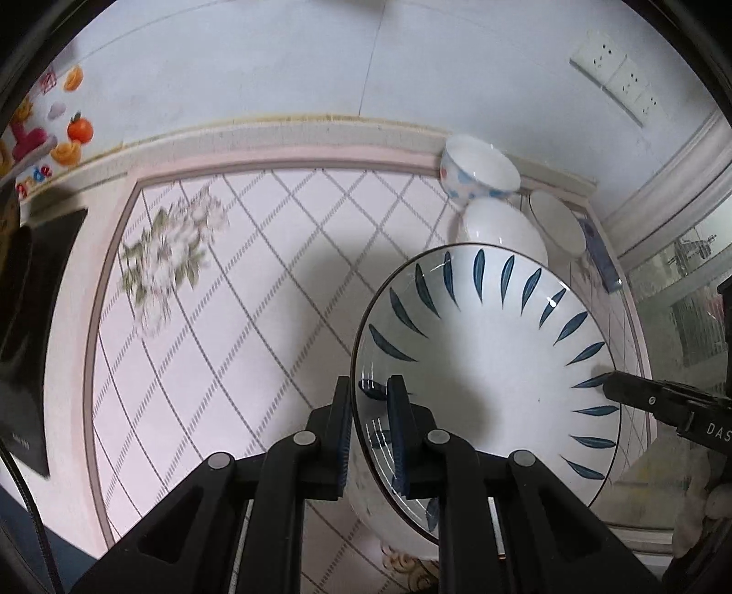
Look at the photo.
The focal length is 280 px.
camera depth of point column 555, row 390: 143 mm
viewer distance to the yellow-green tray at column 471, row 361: yellow-green tray not found
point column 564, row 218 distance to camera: 316 mm
